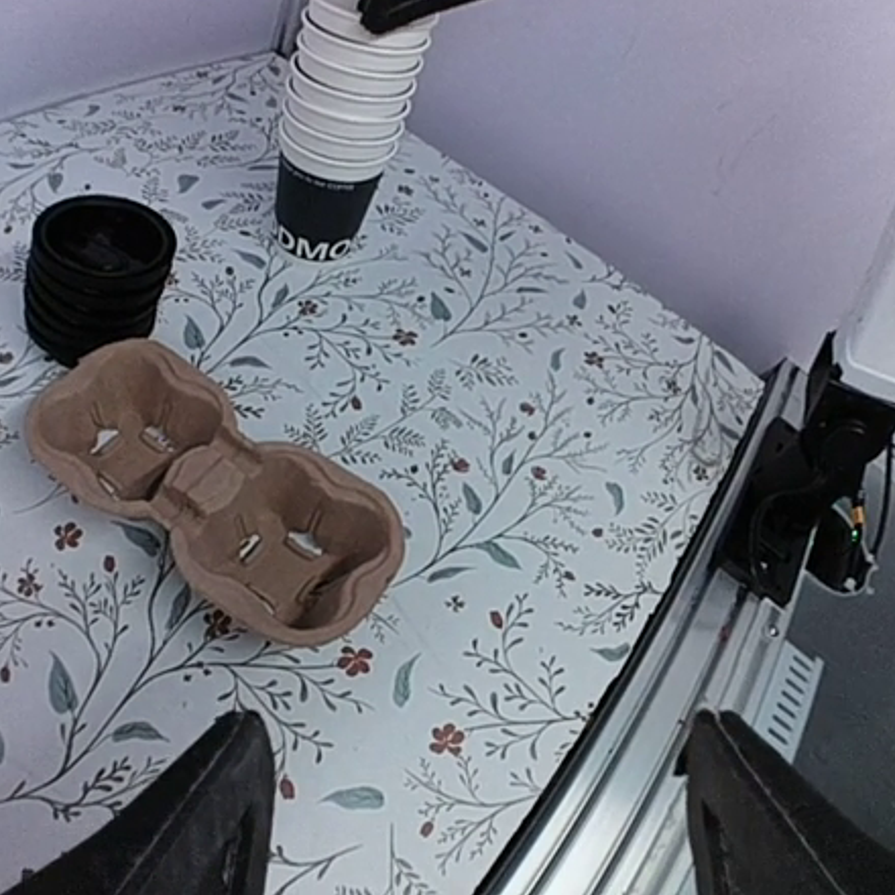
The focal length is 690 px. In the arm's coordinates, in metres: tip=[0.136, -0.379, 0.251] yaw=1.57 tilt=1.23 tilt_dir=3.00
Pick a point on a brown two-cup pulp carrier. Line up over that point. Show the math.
Brown two-cup pulp carrier: pixel (220, 511)
Spot straight below the gripper: (289, 861)
Error right in the image ≈ -0.060 m
Error up in the image ≈ 0.159 m
Image right, in the arm's axes = (cos(yaw), sin(yaw)) = (cos(1.57), sin(1.57)) = (0.001, 1.000)
Image up, in the arm's axes = (-sin(yaw), cos(yaw)) = (-1.000, 0.001)
Move = error right · image right + error up · image up = -0.060 · (0.001, 1.000) + 0.159 · (-1.000, 0.001) = (-0.159, -0.060) m
Target = tip + move = (0.136, -0.379) + (-0.159, -0.060) = (-0.023, -0.439) m
Length of the move = √((-0.159)² + (-0.060)²) = 0.170 m
Lined up before the move (within 0.02 m)? 0.170 ≥ 0.02, so no
